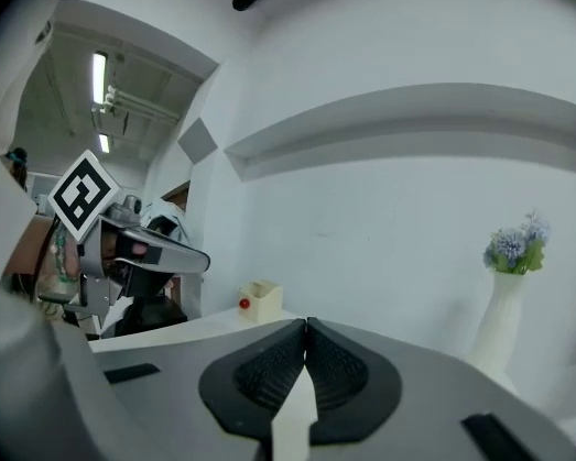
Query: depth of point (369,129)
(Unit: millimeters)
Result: 522 millimeters
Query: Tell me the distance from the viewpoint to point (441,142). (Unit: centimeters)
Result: 36.4 centimeters
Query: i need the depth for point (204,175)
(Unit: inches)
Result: 36.7 inches
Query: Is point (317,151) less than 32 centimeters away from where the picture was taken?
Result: nope
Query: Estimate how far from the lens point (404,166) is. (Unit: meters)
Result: 0.442 meters
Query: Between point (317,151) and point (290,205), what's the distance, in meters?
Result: 0.260 meters
